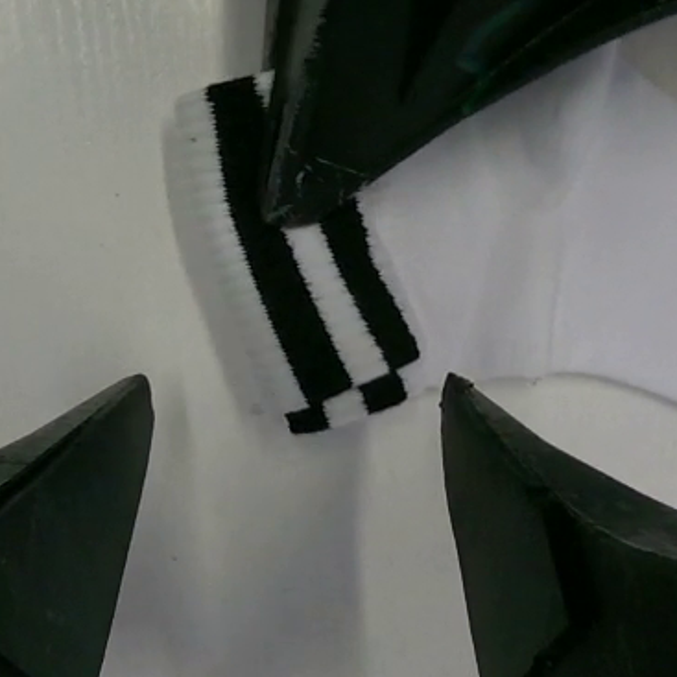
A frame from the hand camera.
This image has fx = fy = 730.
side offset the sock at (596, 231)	right 8 cm
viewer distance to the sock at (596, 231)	20 cm
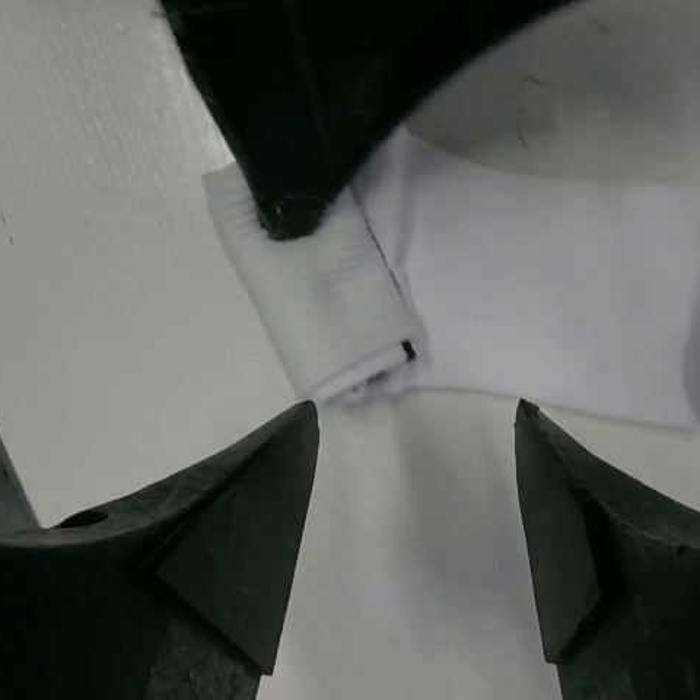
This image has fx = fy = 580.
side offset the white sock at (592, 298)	right 6 cm
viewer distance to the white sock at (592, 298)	20 cm
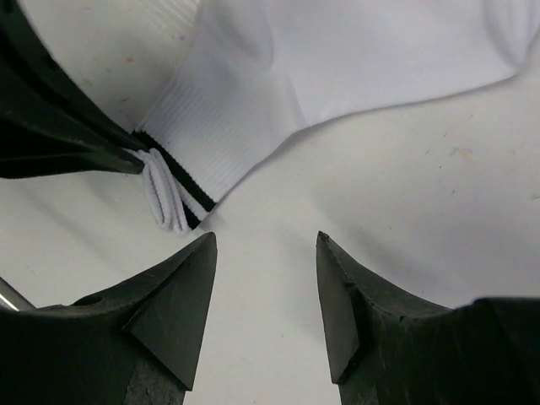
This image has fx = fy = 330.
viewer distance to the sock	20 cm
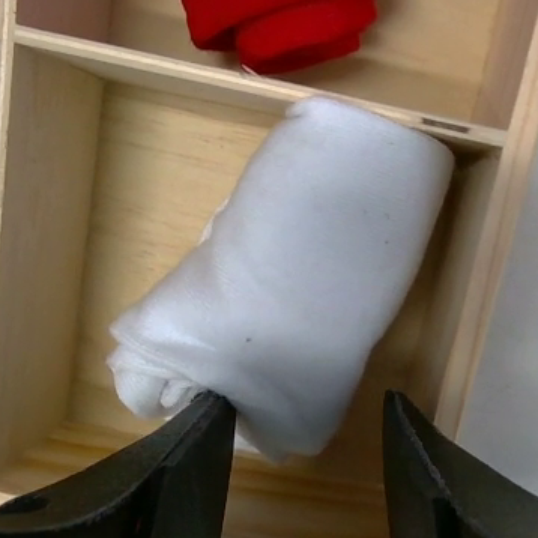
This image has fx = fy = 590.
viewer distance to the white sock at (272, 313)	13 cm
